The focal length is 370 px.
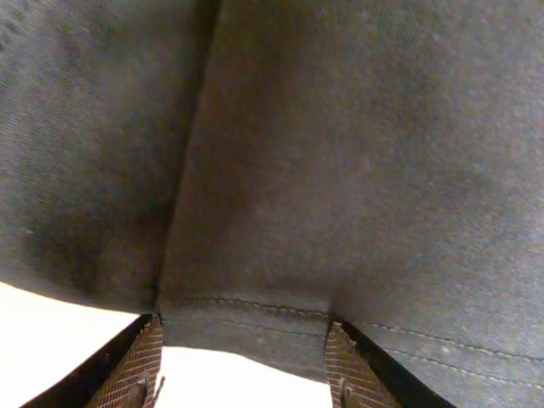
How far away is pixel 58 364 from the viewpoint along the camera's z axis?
0.131 m

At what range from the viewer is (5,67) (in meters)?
0.090

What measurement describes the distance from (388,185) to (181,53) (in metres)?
0.066

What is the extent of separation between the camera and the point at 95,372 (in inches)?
2.41

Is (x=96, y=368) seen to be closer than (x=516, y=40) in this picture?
Yes

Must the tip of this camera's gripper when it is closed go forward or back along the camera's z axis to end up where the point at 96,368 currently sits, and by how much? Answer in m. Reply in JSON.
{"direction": "back", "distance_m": 0.032}

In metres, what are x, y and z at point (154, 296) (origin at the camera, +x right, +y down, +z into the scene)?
(-0.036, 0.028, 0.109)

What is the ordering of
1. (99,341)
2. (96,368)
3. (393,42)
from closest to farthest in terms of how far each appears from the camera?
1. (96,368)
2. (393,42)
3. (99,341)

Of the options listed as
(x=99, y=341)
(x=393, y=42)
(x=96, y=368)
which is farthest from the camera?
(x=99, y=341)

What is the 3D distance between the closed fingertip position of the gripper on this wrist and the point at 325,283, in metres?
0.028

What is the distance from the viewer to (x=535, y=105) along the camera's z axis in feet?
0.326

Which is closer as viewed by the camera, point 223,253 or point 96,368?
point 96,368

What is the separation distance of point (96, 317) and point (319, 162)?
93 mm

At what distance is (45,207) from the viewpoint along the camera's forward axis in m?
0.101

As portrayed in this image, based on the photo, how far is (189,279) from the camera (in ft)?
0.354

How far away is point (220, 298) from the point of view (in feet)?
0.352

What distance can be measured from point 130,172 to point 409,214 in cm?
8.0

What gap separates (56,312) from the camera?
12.4 cm

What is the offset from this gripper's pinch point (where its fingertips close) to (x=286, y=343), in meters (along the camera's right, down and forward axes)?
(0.012, 0.009, 0.018)

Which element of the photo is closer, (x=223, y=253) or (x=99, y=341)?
(x=223, y=253)

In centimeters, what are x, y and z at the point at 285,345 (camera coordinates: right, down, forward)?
(0.4, 4.3, 11.4)

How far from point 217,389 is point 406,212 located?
0.301 ft

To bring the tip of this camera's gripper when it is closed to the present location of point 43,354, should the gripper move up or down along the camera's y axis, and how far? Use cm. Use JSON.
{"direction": "down", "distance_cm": 2.2}

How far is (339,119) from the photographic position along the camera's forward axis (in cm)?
9.9

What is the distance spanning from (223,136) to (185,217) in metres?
0.026

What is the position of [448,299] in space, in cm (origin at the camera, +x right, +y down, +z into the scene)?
(5.1, 2.8, 10.9)

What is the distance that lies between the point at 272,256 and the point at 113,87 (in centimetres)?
6.4
